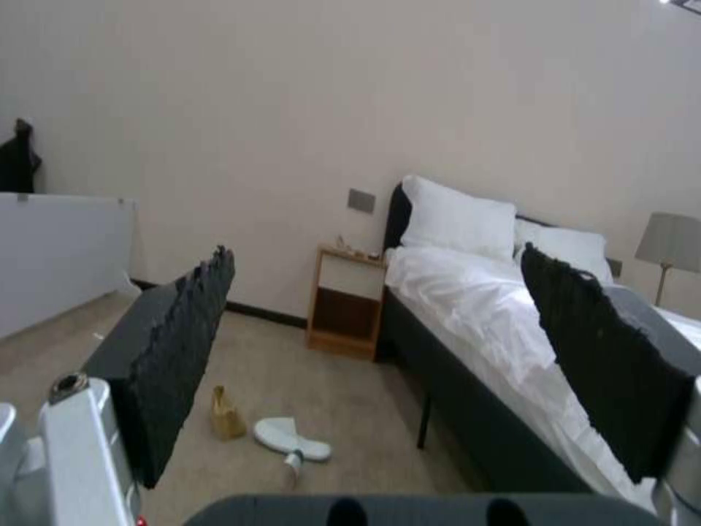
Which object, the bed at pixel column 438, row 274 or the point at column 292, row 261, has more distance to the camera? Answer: the point at column 292, row 261
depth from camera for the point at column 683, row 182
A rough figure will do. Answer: 8 feet
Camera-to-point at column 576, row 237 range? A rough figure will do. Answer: 8 feet
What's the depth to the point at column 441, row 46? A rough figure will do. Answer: 7 feet
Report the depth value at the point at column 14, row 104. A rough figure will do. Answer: 7 feet
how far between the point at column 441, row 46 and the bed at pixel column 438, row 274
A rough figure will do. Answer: 5 feet
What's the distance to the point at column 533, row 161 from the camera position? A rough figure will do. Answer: 8 feet
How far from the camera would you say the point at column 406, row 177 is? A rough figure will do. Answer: 7 feet
